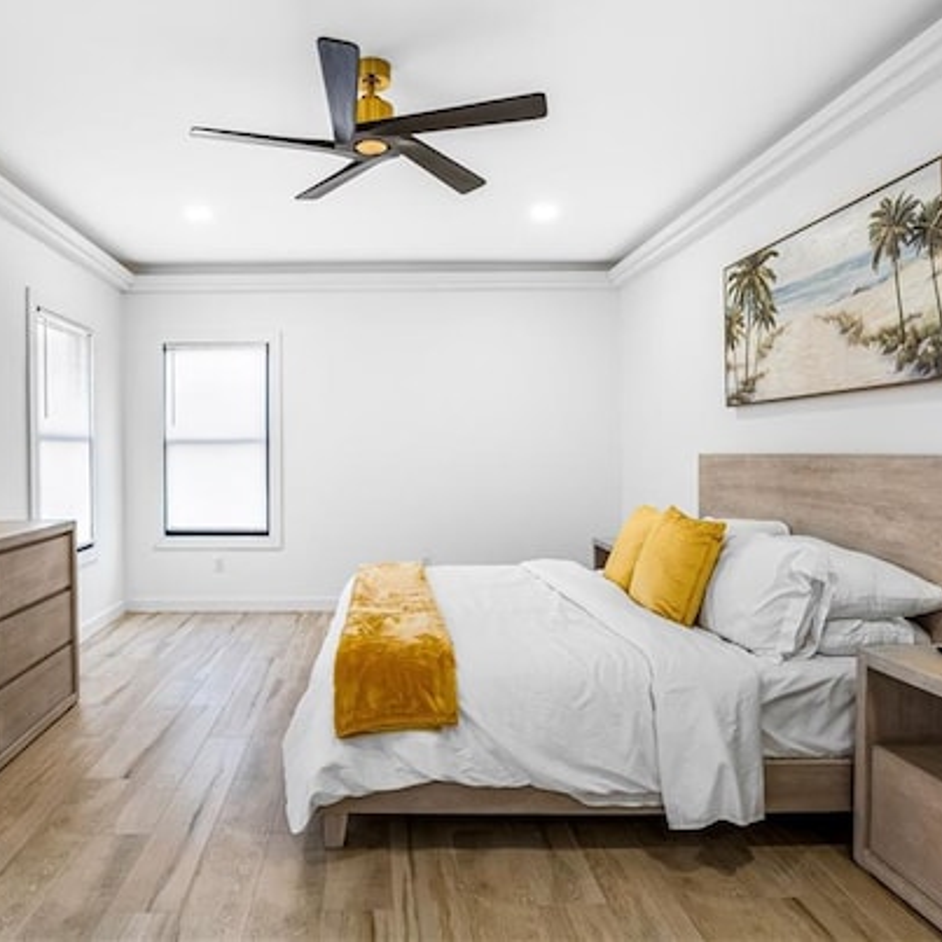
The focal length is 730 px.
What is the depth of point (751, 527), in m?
3.096
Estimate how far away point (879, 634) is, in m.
2.387
